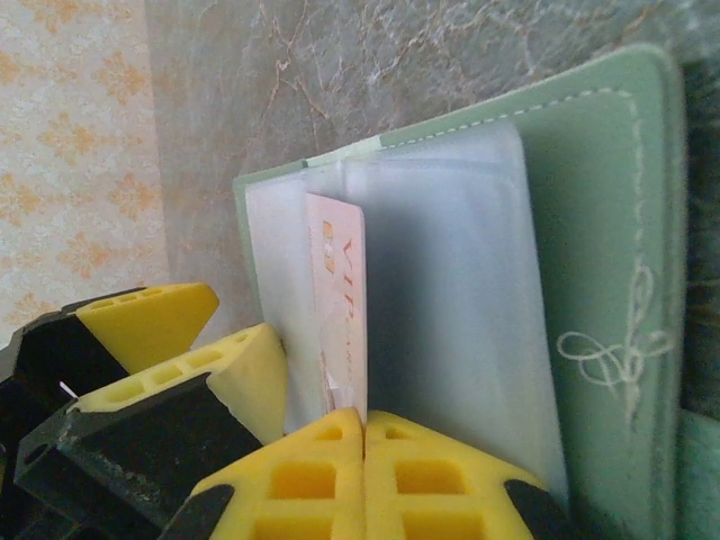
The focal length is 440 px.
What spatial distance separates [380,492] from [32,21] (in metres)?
0.62

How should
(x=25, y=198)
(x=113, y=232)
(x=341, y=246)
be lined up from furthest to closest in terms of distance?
(x=113, y=232)
(x=25, y=198)
(x=341, y=246)

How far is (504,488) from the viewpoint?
0.06 meters

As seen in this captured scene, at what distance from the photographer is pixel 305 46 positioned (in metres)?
0.13

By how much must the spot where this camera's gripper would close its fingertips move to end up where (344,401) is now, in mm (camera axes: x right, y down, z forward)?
(-5, -4, 8)

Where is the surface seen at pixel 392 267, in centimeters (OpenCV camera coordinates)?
(0.6, 0.0, 9.5)

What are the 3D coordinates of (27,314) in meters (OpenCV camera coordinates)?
(-0.413, 0.059, 0.533)

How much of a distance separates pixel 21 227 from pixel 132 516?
1.736ft

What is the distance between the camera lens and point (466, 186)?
0.239 feet

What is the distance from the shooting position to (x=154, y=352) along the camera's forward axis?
0.22 m

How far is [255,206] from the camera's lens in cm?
16.3

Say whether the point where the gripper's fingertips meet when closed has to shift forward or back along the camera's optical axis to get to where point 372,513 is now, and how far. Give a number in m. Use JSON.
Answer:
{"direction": "back", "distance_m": 0.036}

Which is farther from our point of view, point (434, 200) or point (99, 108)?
point (99, 108)

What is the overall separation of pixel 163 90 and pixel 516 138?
452mm

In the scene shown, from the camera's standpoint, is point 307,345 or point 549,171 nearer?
point 549,171

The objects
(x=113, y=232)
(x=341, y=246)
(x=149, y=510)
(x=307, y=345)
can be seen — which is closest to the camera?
(x=341, y=246)

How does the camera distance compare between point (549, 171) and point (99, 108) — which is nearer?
point (549, 171)

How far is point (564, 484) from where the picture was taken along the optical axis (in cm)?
6.6

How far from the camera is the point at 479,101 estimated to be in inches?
2.94

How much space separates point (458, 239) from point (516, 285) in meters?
0.01

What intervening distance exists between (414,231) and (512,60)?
3.4 centimetres

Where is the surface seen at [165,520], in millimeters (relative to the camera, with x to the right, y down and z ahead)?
(-53, 68, 117)

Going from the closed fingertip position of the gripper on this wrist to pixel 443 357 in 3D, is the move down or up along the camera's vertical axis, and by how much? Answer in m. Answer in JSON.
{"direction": "up", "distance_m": 0.017}

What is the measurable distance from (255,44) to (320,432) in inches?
6.09

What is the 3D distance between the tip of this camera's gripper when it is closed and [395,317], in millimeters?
25

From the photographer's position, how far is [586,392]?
0.06m

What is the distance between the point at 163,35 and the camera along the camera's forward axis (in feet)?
1.26
